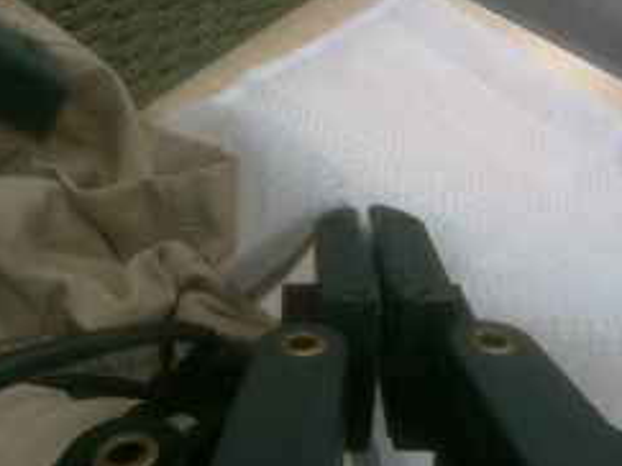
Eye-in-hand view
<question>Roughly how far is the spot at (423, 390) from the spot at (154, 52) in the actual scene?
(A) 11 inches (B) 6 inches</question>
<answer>A</answer>
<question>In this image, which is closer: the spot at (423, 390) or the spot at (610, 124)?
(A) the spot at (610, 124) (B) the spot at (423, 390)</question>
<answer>B</answer>
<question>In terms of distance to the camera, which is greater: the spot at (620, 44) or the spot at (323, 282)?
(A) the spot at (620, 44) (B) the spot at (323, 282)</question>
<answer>A</answer>
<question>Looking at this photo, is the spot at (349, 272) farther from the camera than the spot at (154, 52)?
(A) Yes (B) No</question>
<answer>B</answer>
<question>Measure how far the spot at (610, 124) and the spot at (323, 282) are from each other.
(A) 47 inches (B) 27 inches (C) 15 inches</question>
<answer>C</answer>
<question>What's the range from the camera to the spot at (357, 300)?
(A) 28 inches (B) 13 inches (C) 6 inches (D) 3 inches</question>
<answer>D</answer>
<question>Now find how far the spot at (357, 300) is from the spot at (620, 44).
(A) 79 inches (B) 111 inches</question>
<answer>A</answer>
